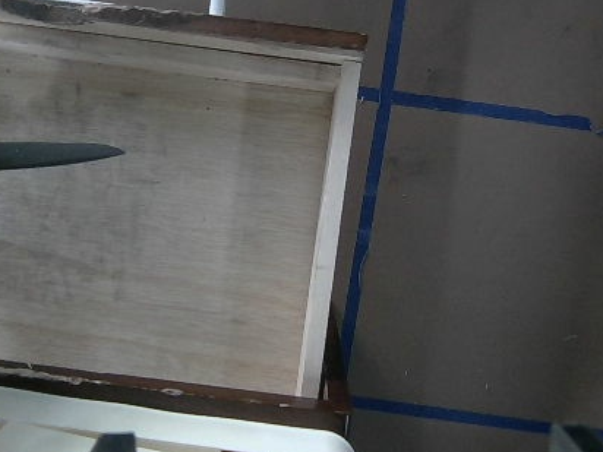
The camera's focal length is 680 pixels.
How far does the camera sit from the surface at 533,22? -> It's roughly 48.3cm from the lens.
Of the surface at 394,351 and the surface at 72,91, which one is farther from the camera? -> I think the surface at 394,351.
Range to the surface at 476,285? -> Its depth is about 51.5cm.
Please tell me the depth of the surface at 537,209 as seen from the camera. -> I'd say 50.6cm.
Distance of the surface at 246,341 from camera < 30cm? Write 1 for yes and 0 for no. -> 0
